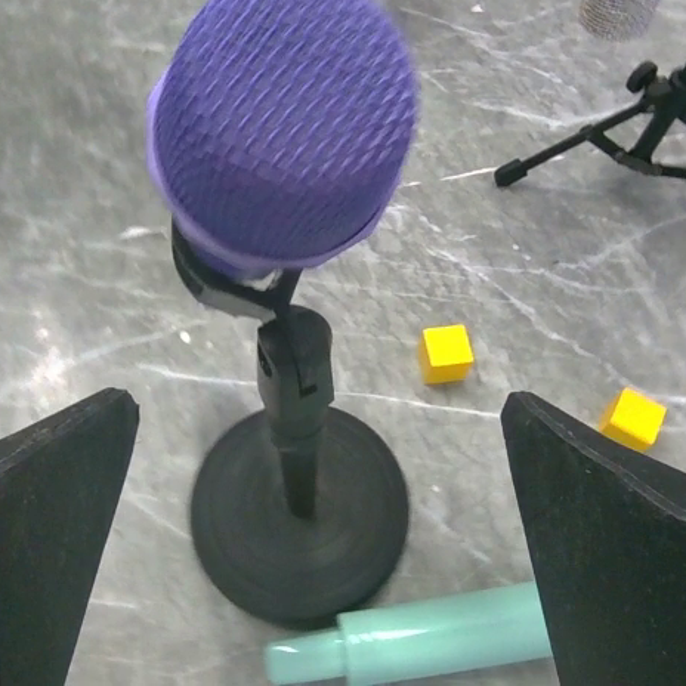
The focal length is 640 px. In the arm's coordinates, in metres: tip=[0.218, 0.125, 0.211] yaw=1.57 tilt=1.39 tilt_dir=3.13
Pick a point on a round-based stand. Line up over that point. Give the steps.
Round-based stand: at (297, 568)
Spot straight below the gripper: (303, 558)
Offset right in the picture ≈ -0.003 m
Offset up in the picture ≈ -0.005 m
Picture right, in the arm's axes = (cos(yaw), sin(yaw)) = (cos(1.57), sin(1.57)) = (0.001, 1.000)
Picture up, in the arm's axes = (-sin(yaw), cos(yaw)) = (-1.000, 0.001)
Move = offset right · picture right + offset up · picture up = -0.003 · (0.001, 1.000) + (-0.005) · (-1.000, 0.001) = (0.005, -0.003) m
New position = tip + move = (0.218, 0.125) + (0.005, -0.003) = (0.223, 0.122) m
Distance to move = √(0.005² + (-0.003)²) = 0.006 m
Already lined up (within 0.02 m)? 0.006 < 0.02, so yes
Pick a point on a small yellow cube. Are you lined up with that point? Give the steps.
Small yellow cube: at (633, 416)
Spot straight below the gripper: (303, 558)
Offset right in the picture ≈ 0.180 m
Offset up in the picture ≈ 0.076 m
Picture right, in the arm's axes = (cos(yaw), sin(yaw)) = (cos(1.57), sin(1.57)) = (0.001, 1.000)
Picture up, in the arm's axes = (-sin(yaw), cos(yaw)) = (-1.000, 0.001)
Move = offset right · picture right + offset up · picture up = 0.180 · (0.001, 1.000) + 0.076 · (-1.000, 0.001) = (-0.076, 0.180) m
New position = tip + move = (0.218, 0.125) + (-0.076, 0.180) = (0.142, 0.305) m
Distance to move = √((-0.076)² + 0.180²) = 0.195 m
Lined up (within 0.02 m)? 0.195 ≥ 0.02, so no
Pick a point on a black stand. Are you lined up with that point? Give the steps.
Black stand: at (297, 494)
Spot straight below the gripper: (303, 558)
Offset right in the picture ≈ -0.004 m
Offset up in the picture ≈ 0.023 m
Picture right, in the arm's axes = (cos(yaw), sin(yaw)) = (cos(1.57), sin(1.57)) = (0.001, 1.000)
Picture up, in the arm's axes = (-sin(yaw), cos(yaw)) = (-1.000, 0.001)
Move = offset right · picture right + offset up · picture up = -0.004 · (0.001, 1.000) + 0.023 · (-1.000, 0.001) = (-0.023, -0.004) m
New position = tip + move = (0.218, 0.125) + (-0.023, -0.004) = (0.195, 0.121) m
Distance to move = √((-0.023)² + (-0.004)²) = 0.023 m
Lined up (within 0.02 m)? 0.023 ≥ 0.02, so no
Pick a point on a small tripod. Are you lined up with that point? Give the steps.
Small tripod: at (673, 93)
Spot straight below the gripper: (303, 558)
Offset right in the picture ≈ 0.224 m
Offset up in the picture ≈ 0.271 m
Picture right, in the arm's axes = (cos(yaw), sin(yaw)) = (cos(1.57), sin(1.57)) = (0.001, 1.000)
Picture up, in the arm's axes = (-sin(yaw), cos(yaw)) = (-1.000, 0.001)
Move = offset right · picture right + offset up · picture up = 0.224 · (0.001, 1.000) + 0.271 · (-1.000, 0.001) = (-0.271, 0.224) m
New position = tip + move = (0.218, 0.125) + (-0.271, 0.224) = (-0.053, 0.349) m
Distance to move = √((-0.271)² + 0.224²) = 0.352 m
Lined up (within 0.02 m)? 0.352 ≥ 0.02, so no
